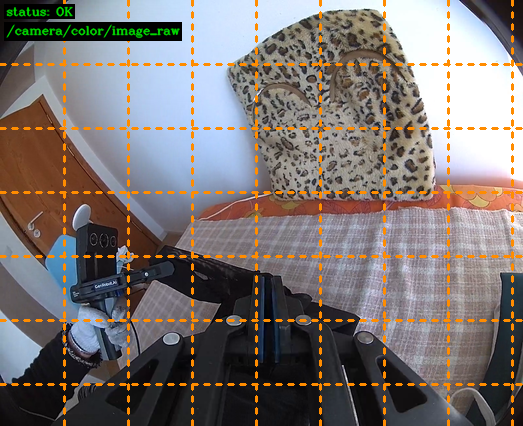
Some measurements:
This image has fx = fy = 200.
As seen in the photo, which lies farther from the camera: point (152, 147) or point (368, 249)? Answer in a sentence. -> Point (152, 147) lies farther out.
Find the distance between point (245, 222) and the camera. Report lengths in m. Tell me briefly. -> About 0.497 meters.
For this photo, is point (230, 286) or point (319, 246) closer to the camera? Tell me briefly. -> Should be point (230, 286).
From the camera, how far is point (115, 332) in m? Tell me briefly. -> Approximately 0.205 meters.
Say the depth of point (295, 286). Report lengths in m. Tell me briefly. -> About 0.300 meters.
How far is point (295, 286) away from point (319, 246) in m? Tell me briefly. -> Around 0.078 meters.
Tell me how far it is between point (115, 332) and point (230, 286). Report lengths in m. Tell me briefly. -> Around 0.205 meters.
